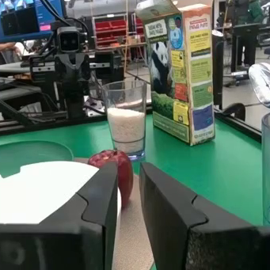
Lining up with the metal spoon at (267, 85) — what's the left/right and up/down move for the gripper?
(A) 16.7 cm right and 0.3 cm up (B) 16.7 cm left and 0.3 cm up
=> (A)
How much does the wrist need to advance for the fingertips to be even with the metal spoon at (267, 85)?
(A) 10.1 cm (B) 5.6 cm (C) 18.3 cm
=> (C)
